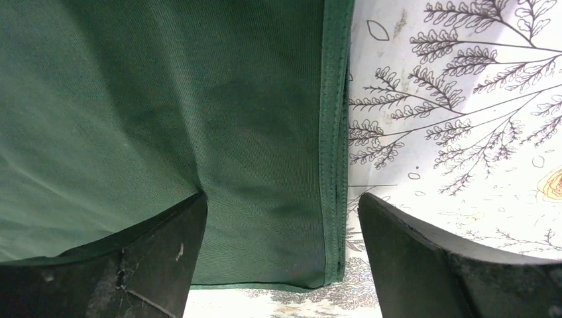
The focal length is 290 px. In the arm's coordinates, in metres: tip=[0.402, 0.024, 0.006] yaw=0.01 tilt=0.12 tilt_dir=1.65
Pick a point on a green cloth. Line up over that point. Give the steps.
Green cloth: pixel (174, 99)
Where the gripper would land: (282, 197)
Error right in the image ≈ -0.040 m
Error up in the image ≈ 0.059 m
Image right, in the arm's axes = (cos(yaw), sin(yaw)) = (cos(0.01), sin(0.01)) = (1.000, 0.010)
Image up, in the arm's axes = (-sin(yaw), cos(yaw)) = (-0.010, 1.000)
Move = error right · image right + error up · image up = -0.040 · (1.000, 0.010) + 0.059 · (-0.010, 1.000) = (-0.041, 0.059) m
Goal = tip + move = (0.402, 0.024) + (-0.041, 0.059) = (0.361, 0.083) m
Length of the move = √((-0.041)² + 0.059²) = 0.072 m
Lined up already (within 0.02 m)? 0.072 ≥ 0.02, so no
